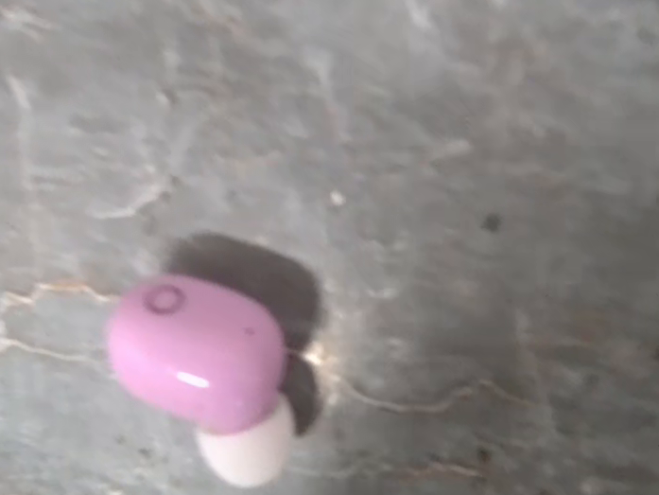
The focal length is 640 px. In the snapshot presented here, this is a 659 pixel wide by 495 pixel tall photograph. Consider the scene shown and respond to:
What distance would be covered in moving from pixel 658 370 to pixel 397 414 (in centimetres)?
3.1

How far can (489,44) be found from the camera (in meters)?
0.07

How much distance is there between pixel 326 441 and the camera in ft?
0.27

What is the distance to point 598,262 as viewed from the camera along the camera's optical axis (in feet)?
0.23

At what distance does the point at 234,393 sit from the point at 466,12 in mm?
45

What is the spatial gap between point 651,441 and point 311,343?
0.04 metres

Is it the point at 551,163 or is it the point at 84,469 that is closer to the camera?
the point at 551,163

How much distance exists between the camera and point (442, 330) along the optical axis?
0.08 m

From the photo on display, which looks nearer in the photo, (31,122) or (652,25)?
(652,25)

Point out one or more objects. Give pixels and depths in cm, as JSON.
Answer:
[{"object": "lilac earbud", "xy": [198, 353], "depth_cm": 7.1}]

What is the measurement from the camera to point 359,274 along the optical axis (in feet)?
0.25

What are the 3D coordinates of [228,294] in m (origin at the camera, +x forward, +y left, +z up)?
(0.075, 0.012, -0.006)

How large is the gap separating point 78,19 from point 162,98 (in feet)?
0.04

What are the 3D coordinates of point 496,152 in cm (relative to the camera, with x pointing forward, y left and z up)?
(7.0, -1.8, 0.9)

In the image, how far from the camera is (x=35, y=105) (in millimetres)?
85

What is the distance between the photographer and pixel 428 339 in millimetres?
76

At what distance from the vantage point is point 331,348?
3.16 inches
